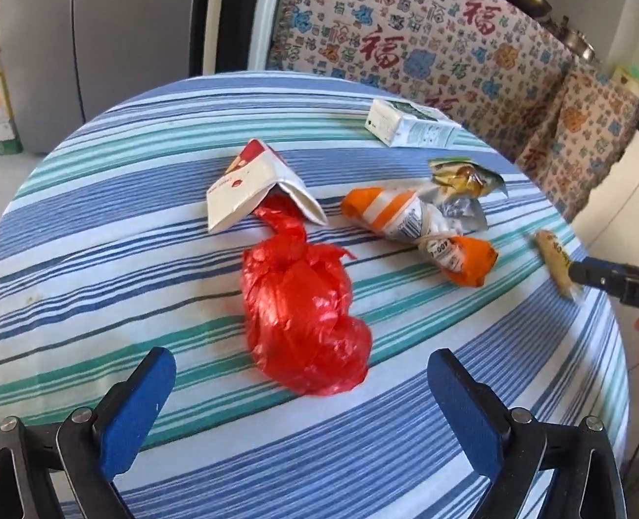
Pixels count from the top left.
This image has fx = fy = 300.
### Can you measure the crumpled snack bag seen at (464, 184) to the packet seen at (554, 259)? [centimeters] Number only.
12.9

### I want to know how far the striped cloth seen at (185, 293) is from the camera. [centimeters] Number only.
13.2

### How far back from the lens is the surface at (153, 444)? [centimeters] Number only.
8.7

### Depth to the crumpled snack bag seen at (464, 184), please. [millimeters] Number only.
203

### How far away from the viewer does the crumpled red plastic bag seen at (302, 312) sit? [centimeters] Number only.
10.9

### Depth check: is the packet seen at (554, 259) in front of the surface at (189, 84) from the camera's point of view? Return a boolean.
true

